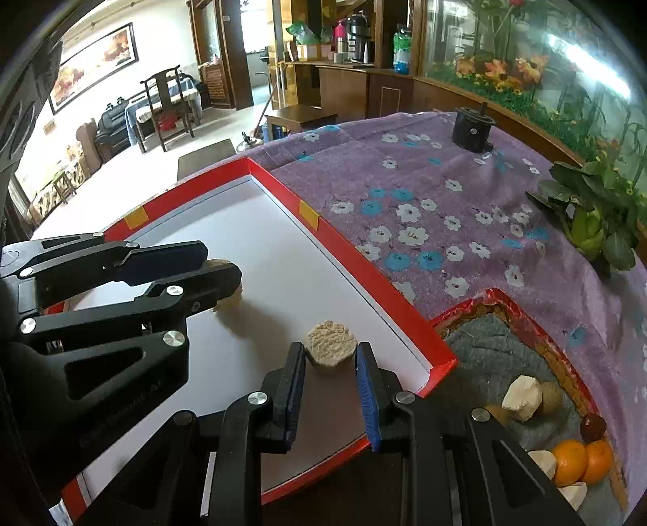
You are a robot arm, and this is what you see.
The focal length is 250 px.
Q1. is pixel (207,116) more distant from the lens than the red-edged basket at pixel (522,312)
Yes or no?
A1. Yes

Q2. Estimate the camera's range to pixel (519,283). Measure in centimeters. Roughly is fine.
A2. Approximately 16 centimeters.

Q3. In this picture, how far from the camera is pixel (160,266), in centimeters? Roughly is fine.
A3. Pixel (160,266) sits about 11 centimeters away.

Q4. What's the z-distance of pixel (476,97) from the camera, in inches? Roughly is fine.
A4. Its depth is about 28 inches.

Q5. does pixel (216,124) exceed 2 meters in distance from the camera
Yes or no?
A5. Yes

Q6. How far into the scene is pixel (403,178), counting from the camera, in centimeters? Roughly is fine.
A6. The camera is 24 centimeters from pixel (403,178).

